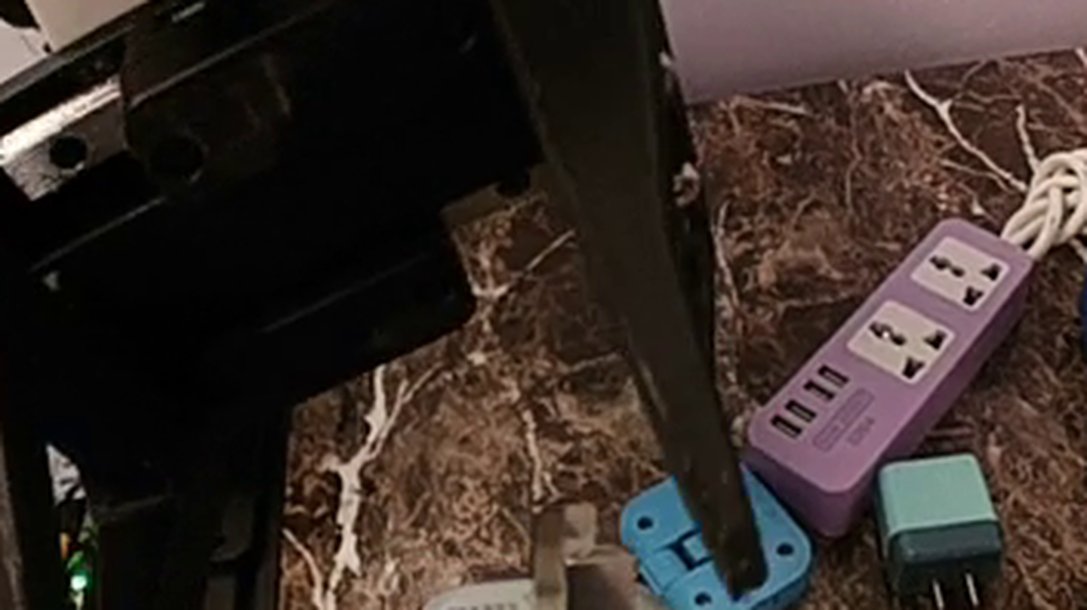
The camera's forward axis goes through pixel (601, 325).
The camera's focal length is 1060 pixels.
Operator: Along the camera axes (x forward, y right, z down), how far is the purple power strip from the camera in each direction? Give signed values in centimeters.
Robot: (39.9, 10.2, 2.9)
